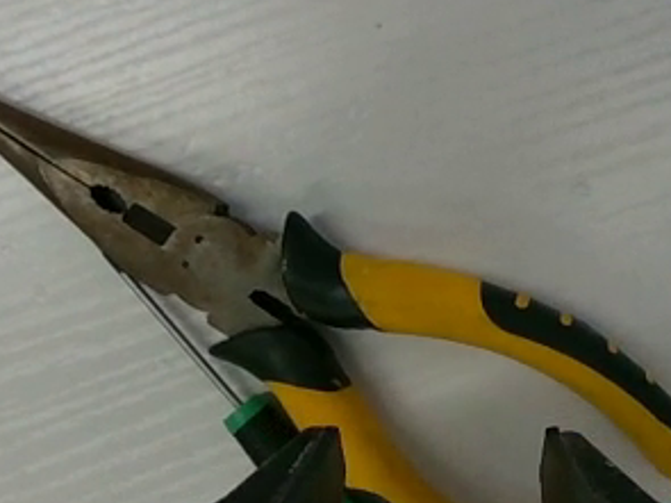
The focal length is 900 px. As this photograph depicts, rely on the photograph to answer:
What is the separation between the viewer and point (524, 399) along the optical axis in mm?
181

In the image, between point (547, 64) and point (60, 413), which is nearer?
point (547, 64)

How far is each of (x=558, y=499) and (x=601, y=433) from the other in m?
0.067

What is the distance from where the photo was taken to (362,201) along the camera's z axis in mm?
182

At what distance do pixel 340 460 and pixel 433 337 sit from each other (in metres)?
0.046

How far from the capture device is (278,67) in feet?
0.599

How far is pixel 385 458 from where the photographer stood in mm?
178

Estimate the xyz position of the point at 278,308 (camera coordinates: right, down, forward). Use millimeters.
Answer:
(-11, 11, 180)

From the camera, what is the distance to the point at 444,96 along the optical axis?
0.178m

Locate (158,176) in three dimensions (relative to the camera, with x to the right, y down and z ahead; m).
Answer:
(-0.034, -0.014, 0.182)

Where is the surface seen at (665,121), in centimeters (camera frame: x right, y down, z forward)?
(6.5, -2.5, 17.2)

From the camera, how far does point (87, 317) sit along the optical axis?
0.193 m

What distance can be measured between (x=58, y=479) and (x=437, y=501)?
8.3 cm

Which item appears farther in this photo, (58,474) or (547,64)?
(58,474)

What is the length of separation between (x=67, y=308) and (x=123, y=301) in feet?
0.040

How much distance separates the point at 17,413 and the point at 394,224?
91 mm

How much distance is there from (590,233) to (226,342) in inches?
2.98

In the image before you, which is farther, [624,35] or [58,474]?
[58,474]

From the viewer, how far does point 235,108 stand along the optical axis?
0.185 meters

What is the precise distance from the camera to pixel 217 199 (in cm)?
18.2

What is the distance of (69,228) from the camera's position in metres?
0.192
